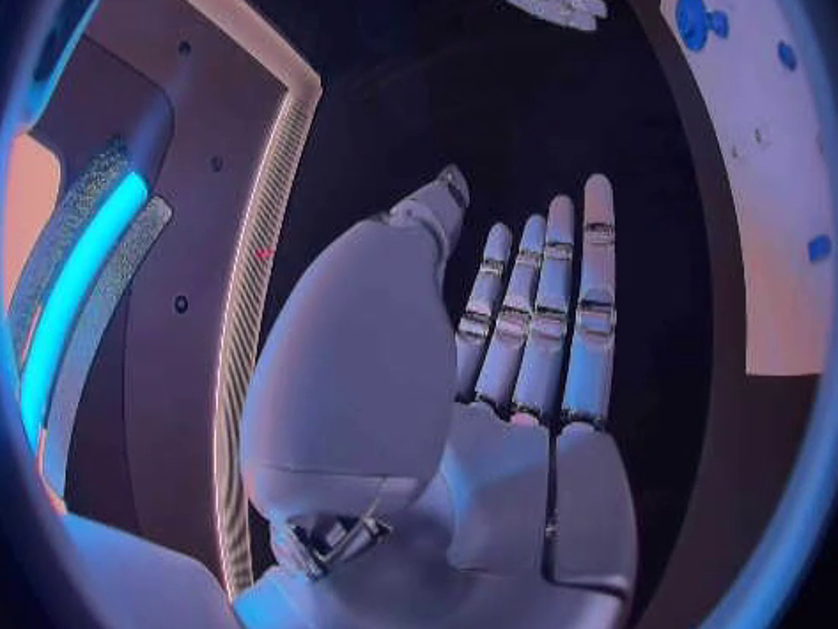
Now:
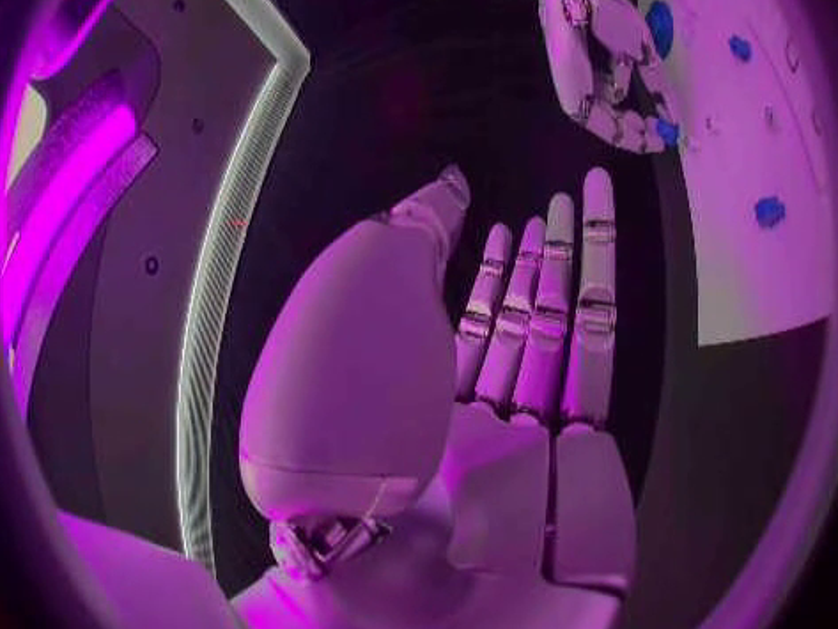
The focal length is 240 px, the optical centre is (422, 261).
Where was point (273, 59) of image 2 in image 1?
[284, 88]
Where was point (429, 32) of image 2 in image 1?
[438, 40]
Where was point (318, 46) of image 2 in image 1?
[327, 70]
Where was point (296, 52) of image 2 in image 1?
[307, 78]
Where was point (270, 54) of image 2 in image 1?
[280, 83]
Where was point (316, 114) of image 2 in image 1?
[332, 138]
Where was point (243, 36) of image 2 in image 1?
[252, 70]
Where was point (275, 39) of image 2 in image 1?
[284, 68]
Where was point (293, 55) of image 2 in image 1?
[303, 82]
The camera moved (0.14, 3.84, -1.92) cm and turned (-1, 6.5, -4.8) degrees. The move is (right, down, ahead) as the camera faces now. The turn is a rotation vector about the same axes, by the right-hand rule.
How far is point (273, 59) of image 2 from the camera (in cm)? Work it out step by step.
Same point in image 1: (284, 88)
Lens distortion: too large to triangulate
Estimated depth ≈ 121.3 cm
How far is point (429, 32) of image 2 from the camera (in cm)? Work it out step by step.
Same point in image 1: (438, 40)
Lens distortion: too large to triangulate
Estimated depth ≈ 94.7 cm
